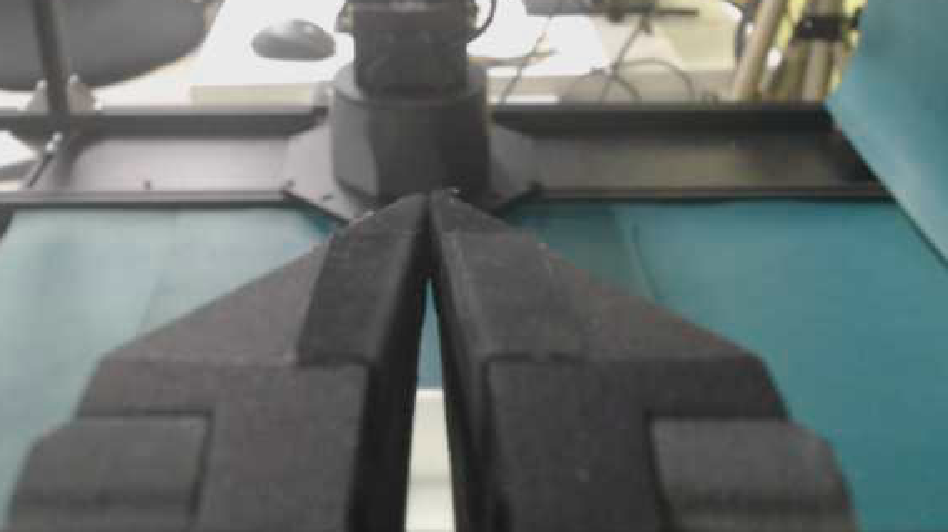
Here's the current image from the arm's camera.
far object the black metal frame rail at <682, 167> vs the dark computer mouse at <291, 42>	The dark computer mouse
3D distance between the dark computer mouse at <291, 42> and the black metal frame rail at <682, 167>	58 cm
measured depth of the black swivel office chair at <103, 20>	215 cm
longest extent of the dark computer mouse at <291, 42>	10 cm
